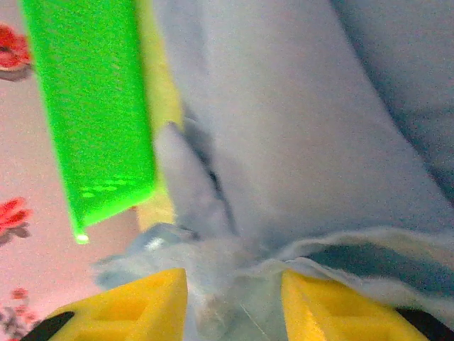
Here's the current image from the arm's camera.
| the green basket at (86, 46) left-right relation to gripper | Left |
| tool tip to the green basket at (86, 46) along axis | 0.206 m |
